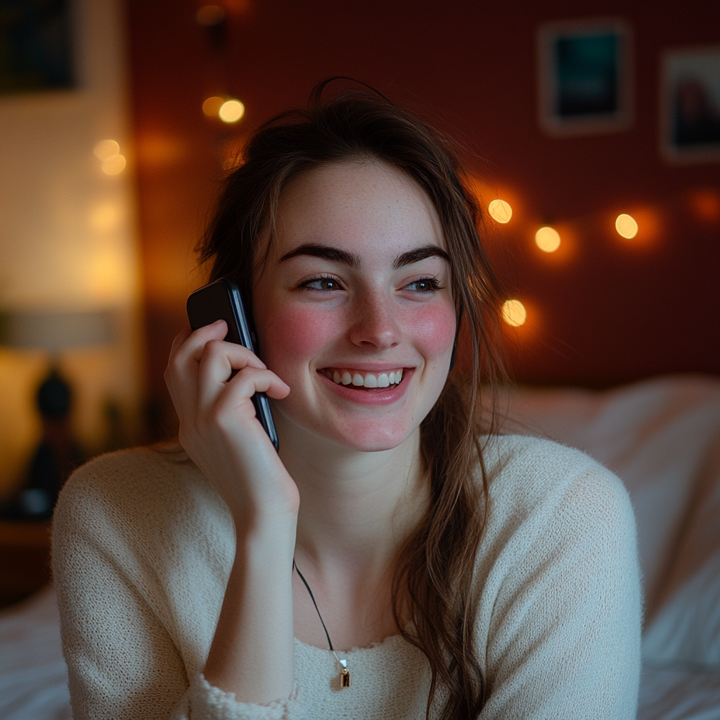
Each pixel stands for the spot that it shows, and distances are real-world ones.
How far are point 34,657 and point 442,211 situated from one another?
1332mm

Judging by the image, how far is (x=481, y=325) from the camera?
1.18 m

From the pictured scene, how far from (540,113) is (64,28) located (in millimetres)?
1999

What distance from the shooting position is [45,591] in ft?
6.94

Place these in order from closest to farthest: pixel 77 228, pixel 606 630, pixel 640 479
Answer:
pixel 606 630
pixel 640 479
pixel 77 228

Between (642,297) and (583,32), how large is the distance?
0.92 meters

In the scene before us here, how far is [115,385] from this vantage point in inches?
133

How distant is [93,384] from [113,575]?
7.91ft

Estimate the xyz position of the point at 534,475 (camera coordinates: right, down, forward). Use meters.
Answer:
(0.27, 0.18, 1.16)

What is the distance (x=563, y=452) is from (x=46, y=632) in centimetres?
134

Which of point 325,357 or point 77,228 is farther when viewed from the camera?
point 77,228

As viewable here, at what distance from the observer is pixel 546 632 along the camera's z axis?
39.0 inches

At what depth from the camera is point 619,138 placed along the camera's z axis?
255cm

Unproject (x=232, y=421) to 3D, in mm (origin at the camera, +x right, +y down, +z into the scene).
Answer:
(-166, 80, 974)

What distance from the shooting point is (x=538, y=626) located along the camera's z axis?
1.00 metres

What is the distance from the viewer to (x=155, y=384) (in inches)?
135

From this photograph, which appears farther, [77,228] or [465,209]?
[77,228]

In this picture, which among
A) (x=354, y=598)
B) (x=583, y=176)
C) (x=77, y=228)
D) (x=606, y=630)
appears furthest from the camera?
(x=77, y=228)

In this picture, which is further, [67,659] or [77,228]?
[77,228]

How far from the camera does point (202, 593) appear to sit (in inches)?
43.4

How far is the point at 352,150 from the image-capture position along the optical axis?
1.13m

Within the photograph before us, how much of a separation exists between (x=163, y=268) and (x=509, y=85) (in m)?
1.69

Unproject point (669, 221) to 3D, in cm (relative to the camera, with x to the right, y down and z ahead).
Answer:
(103, -46, 251)
